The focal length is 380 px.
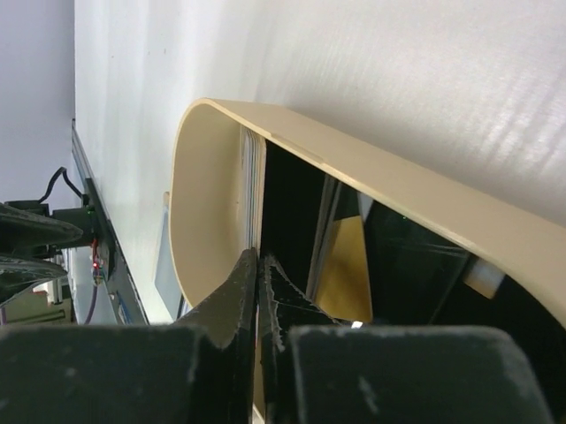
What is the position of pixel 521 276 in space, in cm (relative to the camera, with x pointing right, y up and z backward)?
(4.2, -1.1, -6.9)

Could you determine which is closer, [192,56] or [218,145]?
[218,145]

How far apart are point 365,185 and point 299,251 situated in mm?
65

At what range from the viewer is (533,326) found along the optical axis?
0.100 m

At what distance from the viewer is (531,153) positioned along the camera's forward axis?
10.2cm

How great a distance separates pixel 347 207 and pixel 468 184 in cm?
4.6

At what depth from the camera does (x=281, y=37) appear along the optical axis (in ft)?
0.596

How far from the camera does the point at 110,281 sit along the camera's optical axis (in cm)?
55.8

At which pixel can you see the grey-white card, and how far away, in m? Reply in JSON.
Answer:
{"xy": [251, 189], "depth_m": 0.171}

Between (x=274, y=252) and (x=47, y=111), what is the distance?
794 millimetres

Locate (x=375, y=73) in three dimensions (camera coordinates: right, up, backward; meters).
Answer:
(0.033, 0.050, -0.139)

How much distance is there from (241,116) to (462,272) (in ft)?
0.289

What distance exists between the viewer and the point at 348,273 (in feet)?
0.490

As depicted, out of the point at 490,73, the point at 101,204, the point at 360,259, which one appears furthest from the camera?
the point at 101,204

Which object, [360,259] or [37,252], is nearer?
[360,259]

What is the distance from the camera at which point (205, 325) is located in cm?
7.7

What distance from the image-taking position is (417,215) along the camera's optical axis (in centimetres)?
8.4

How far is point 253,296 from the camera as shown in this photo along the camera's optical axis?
9.6 centimetres
